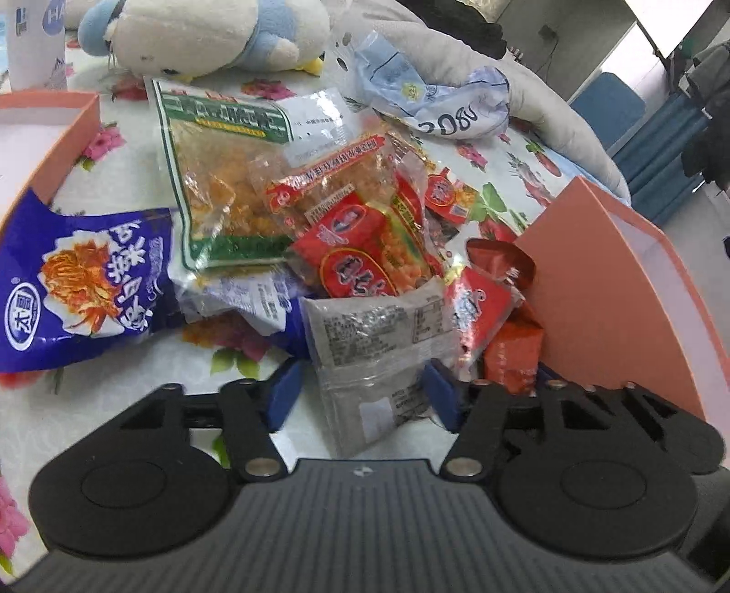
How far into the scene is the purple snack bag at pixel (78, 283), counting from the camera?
Looks like 10.8 cm.
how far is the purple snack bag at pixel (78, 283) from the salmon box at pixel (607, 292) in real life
About 29.4 cm, straight-line.
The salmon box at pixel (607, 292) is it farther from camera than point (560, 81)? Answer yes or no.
No
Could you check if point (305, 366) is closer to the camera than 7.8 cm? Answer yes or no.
No
